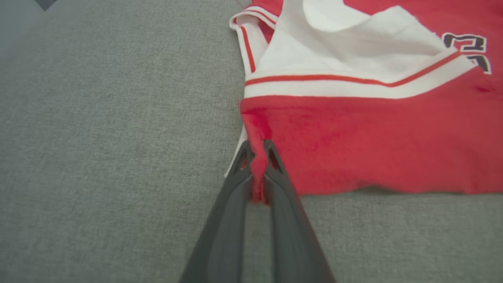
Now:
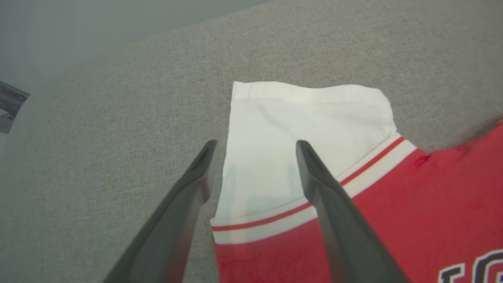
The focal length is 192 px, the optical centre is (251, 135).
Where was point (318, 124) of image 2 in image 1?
out of view
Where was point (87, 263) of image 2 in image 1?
[148, 34]
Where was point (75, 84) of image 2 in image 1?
out of view
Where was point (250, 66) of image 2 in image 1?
out of view
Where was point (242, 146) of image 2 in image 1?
out of view
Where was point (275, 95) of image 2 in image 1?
out of view
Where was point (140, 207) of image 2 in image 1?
[217, 10]
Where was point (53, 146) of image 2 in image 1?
out of view
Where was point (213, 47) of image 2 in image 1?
out of view
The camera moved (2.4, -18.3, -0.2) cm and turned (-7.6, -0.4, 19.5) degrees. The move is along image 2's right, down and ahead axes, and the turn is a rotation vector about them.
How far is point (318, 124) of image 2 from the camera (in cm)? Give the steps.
Match in image 1: out of view, so can't triangulate
Depth ≈ 15.9 cm
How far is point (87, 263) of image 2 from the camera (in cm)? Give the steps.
Match in image 1: (148, 34)
Lens distortion: too large to triangulate
Depth ≈ 15.4 cm
